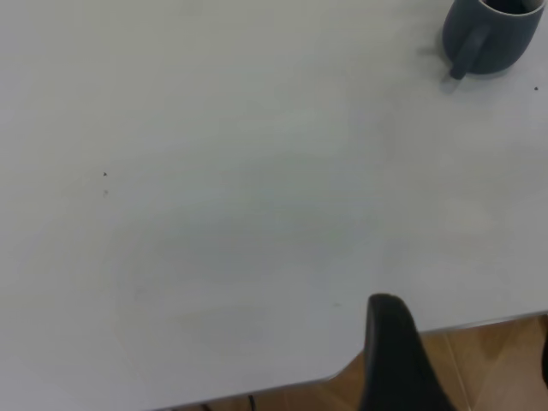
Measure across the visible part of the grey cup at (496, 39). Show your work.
Physical size ≈ 9.1 cm
Edges: (443, 39), (530, 39)
Size in the image = 530 - 443 = 87 px
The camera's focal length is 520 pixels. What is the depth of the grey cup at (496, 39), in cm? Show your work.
Distance = focal length × physical size / size in the image = 520 × 9.1 / 87 = 54.4 cm
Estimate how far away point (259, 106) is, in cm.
57.9
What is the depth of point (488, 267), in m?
0.506
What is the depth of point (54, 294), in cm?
48.7
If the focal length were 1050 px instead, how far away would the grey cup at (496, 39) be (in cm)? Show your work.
Distance = focal length × physical size / size in the image = 1050 × 9.1 / 87 = 109.8 cm
